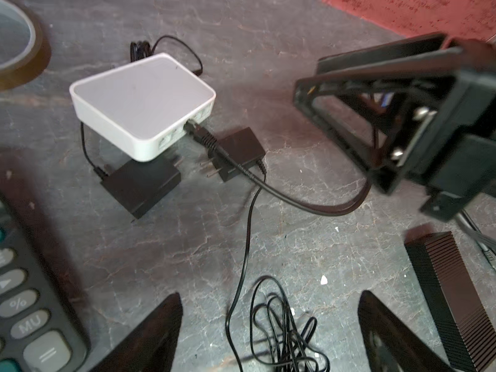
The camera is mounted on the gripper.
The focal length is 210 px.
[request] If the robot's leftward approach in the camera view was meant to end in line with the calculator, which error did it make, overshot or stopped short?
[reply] Stopped short
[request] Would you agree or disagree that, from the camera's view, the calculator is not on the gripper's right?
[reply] Agree
